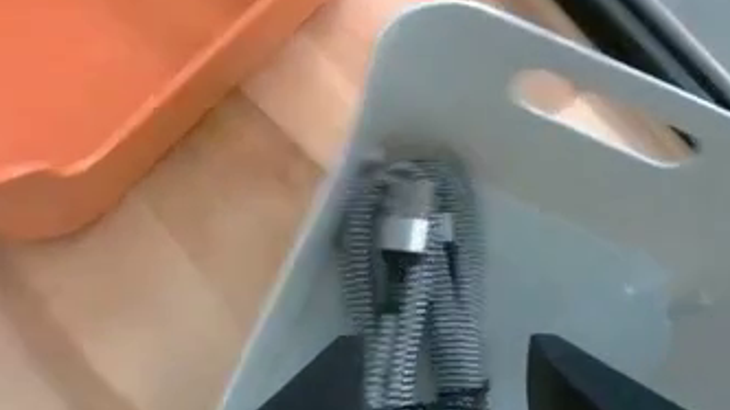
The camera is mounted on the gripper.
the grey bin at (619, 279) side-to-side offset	7 centimeters right.
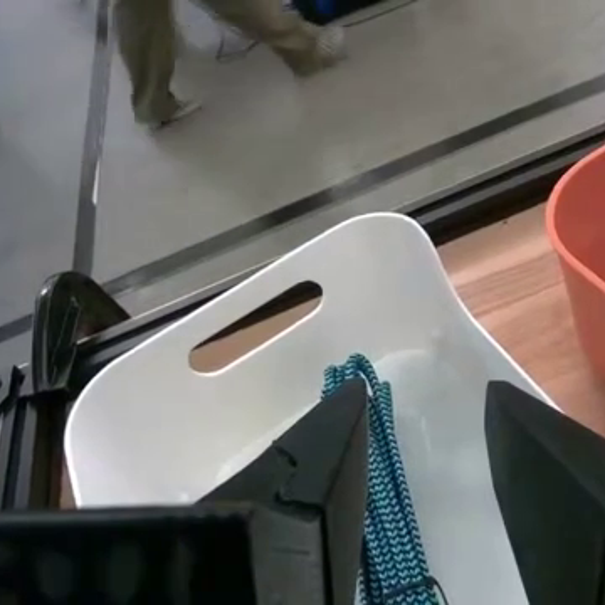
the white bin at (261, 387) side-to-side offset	6 centimeters left.
